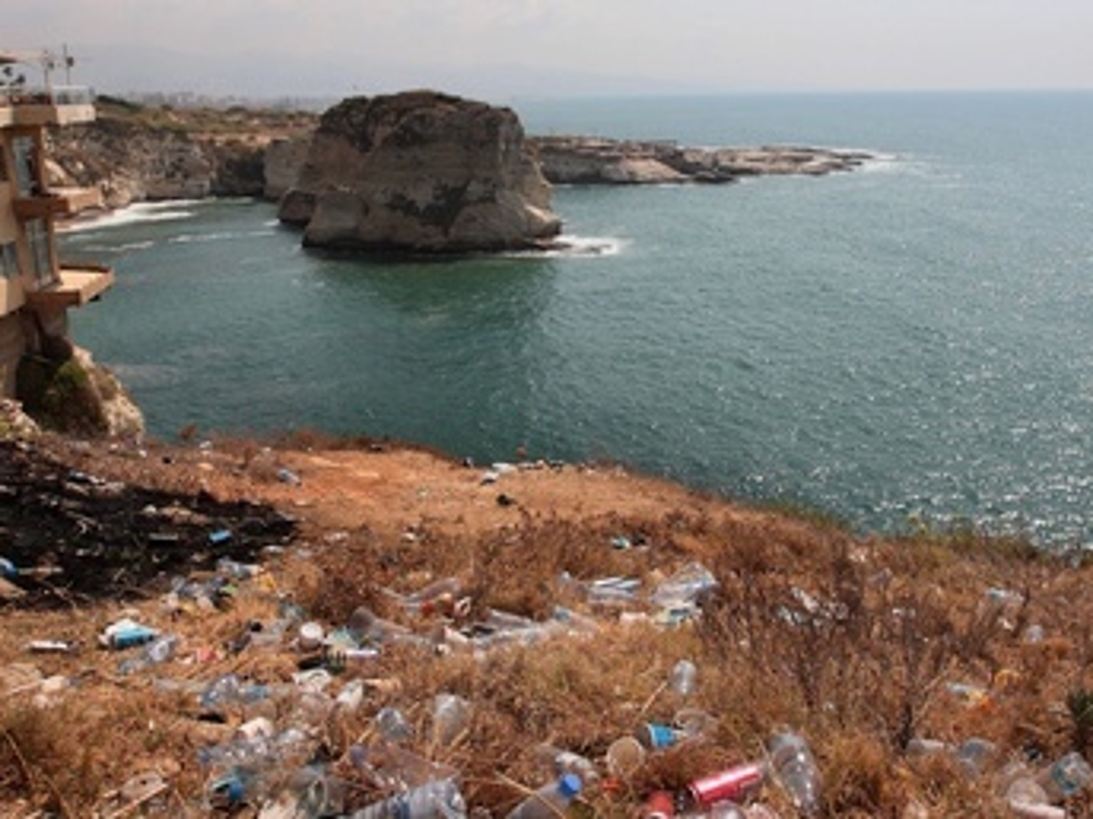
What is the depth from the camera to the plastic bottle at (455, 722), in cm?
487.1
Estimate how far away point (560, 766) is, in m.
4.637
